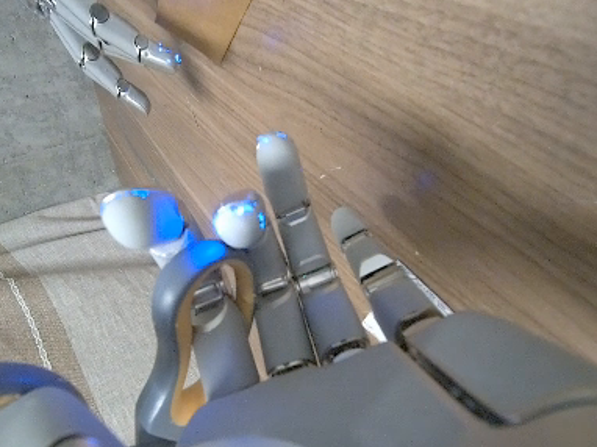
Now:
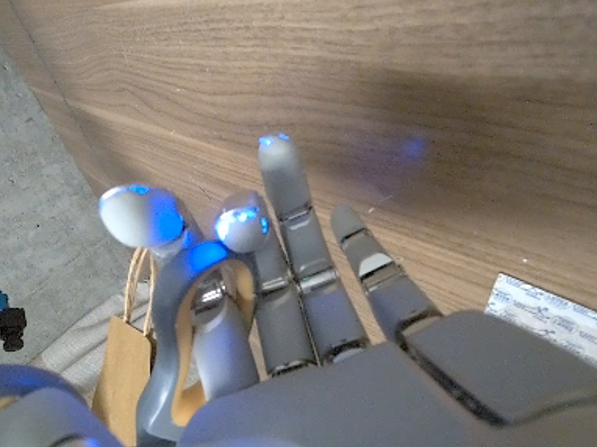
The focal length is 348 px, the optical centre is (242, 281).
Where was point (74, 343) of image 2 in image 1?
[32, 228]
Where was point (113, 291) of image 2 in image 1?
[86, 193]
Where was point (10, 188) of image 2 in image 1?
[8, 44]
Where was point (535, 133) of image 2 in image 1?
[447, 141]
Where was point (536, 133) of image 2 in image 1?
[448, 142]
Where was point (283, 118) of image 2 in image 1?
[276, 64]
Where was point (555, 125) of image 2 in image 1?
[461, 139]
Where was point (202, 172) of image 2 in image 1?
[197, 97]
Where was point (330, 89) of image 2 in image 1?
[318, 49]
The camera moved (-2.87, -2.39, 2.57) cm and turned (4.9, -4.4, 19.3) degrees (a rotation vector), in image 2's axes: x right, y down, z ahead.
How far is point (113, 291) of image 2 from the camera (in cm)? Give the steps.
In image 1: (86, 193)
Lens distortion: small, but non-square pixels can throw off triangulation
Depth ≈ 102.5 cm
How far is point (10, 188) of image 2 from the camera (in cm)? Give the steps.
In image 1: (8, 44)
Lens distortion: small, but non-square pixels can throw off triangulation
Depth ≈ 77.1 cm
